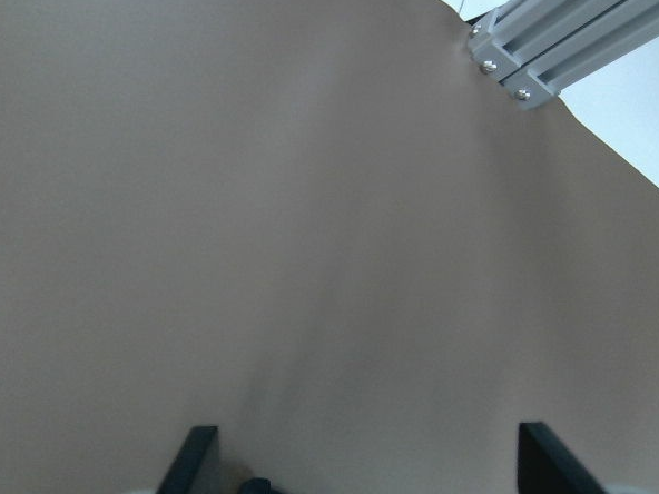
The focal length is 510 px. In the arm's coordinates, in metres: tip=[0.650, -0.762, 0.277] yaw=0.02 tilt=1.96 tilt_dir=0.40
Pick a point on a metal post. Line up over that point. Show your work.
Metal post: pixel (549, 45)
Where the gripper would land: (369, 431)
Offset right in the picture: about 0.249 m
Offset up in the picture: about -0.095 m, ignoring height (the point only appears above the landing spot because of the viewpoint)
Picture right, in the arm's axes = (cos(yaw), sin(yaw)) = (cos(0.02), sin(0.02)) = (1.000, 0.020)
Picture up, in the arm's axes = (-sin(yaw), cos(yaw)) = (-0.020, 1.000)
Move = offset right * picture right + offset up * picture up = 0.249 * (1.000, 0.020) + (-0.095) * (-0.020, 1.000) = (0.251, -0.090) m
Goal = tip + move = (0.650, -0.762) + (0.251, -0.090) = (0.901, -0.852) m
Length of the move = sqrt(0.251^2 + (-0.090)^2) = 0.267 m
Lined up to begin with (within 0.02 m)? 0.267 >= 0.02, so no
